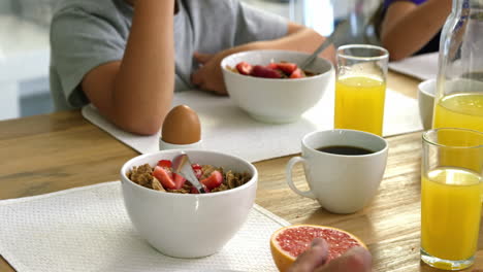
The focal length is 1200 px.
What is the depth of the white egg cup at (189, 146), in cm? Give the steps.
Edges: (158, 145), (202, 145)
True size ≈ 5.1 cm
Apparent size = 202 - 158 = 44 px
Depth = focal length × true size / apparent size = 1200 × 5.1 / 44 = 139.1 cm
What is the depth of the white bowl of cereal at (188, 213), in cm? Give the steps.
Edges: (123, 200), (255, 200)
True size ≈ 13.2 cm
Apparent size = 255 - 123 = 132 px
Depth = focal length × true size / apparent size = 1200 × 13.2 / 132 = 120.0 cm
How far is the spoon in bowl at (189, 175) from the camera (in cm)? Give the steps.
Edges: (179, 154), (200, 193)
True size ≈ 4.6 cm
Apparent size = √((200 - 179)² + (193 - 154)²) = 44 px
Depth = focal length × true size / apparent size = 1200 × 4.6 / 44 = 125.5 cm
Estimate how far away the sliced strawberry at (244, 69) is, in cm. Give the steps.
Edges: (236, 65), (252, 71)
True size ≈ 2.3 cm
Apparent size = √((252 - 236)² + (71 - 65)²) = 17 px
Depth = focal length × true size / apparent size = 1200 × 2.3 / 17 = 162.4 cm
